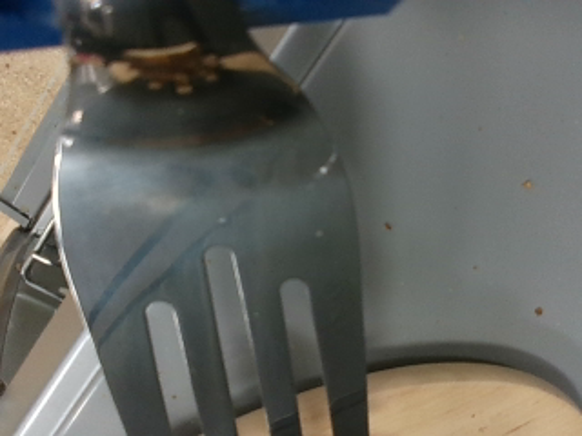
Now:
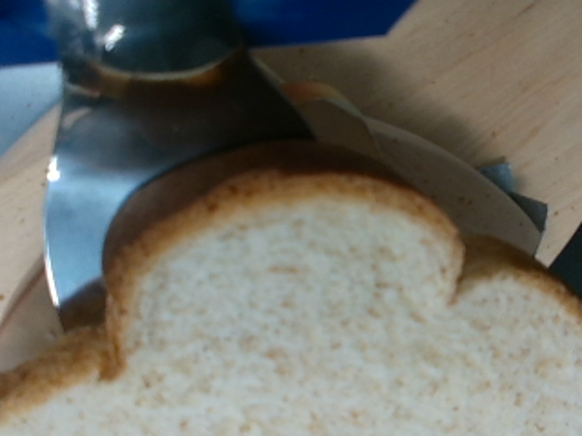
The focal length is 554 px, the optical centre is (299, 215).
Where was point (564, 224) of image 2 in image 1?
out of view
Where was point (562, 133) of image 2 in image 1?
out of view
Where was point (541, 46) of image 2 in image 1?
out of view
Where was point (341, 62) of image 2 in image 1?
out of view
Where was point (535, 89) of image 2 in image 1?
out of view
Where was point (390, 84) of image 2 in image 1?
out of view
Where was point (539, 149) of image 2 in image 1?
out of view
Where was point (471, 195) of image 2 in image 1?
out of view
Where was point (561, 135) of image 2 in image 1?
out of view
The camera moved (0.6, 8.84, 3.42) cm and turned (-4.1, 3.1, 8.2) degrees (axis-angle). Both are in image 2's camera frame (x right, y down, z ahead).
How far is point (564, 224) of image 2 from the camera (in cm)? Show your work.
Same point in image 1: out of view, so can't triangulate
Depth ≈ 16.1 cm
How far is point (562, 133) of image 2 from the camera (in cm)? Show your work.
Same point in image 1: out of view, so can't triangulate
Depth ≈ 14.7 cm
